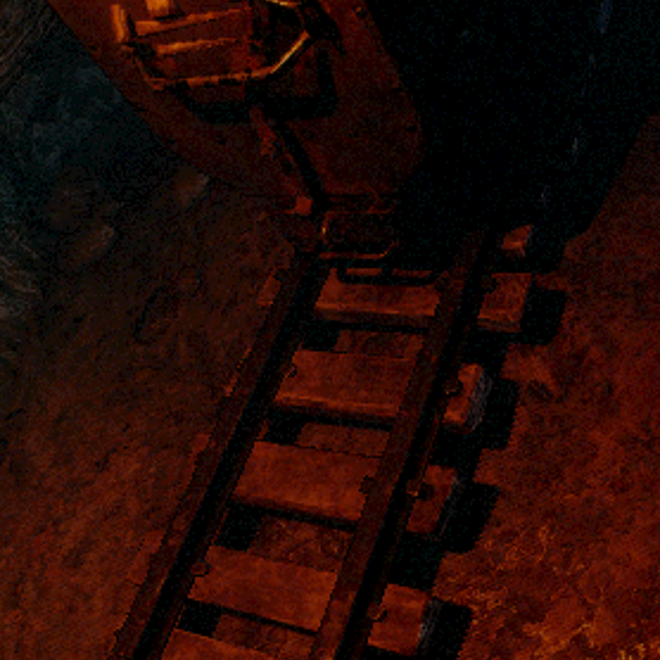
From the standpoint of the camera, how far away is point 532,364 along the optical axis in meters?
2.86

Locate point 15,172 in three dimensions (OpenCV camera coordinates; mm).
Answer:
(-1698, -829, 4899)

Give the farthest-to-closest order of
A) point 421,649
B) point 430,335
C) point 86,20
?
point 430,335 → point 86,20 → point 421,649

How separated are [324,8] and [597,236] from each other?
155 cm

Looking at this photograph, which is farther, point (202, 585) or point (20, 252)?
point (20, 252)

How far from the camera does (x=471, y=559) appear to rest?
8.18 ft

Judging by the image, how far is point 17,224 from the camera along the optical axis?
478cm

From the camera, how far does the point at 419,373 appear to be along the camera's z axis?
2.60 metres

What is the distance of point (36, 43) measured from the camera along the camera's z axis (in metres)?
4.36

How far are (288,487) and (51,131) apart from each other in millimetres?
3440

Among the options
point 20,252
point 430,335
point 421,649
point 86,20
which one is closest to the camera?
point 421,649

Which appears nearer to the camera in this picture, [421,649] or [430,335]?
[421,649]

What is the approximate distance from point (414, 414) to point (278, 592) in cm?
73

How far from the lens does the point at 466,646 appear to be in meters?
2.32

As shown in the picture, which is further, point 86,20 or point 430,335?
point 430,335

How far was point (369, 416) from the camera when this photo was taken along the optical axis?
2769mm

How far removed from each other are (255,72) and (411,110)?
417 mm

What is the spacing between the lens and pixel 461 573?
2467mm

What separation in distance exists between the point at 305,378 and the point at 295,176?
765 millimetres

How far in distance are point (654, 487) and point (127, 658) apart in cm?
181

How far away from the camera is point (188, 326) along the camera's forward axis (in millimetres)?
3942

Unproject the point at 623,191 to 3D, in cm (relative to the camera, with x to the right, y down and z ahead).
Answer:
(123, -57, 312)

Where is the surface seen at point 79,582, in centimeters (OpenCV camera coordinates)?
(-99, 104, 319)
